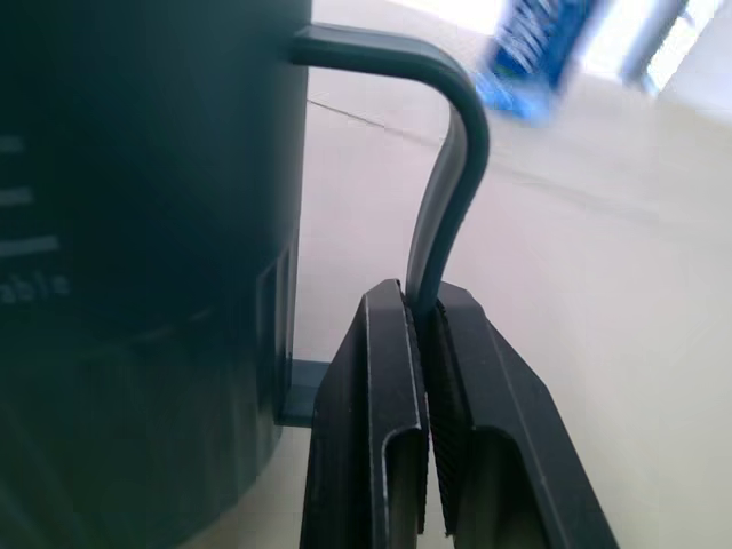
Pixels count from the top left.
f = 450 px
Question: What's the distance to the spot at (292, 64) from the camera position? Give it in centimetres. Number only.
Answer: 6.1

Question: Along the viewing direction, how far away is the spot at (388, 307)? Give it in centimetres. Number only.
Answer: 7.5

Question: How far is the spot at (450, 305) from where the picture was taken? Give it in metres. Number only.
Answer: 0.075

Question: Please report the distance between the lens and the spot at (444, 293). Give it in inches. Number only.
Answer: 3.1

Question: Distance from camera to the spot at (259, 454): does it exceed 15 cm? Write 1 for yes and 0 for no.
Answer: 0

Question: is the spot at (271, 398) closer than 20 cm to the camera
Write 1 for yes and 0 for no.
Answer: 1

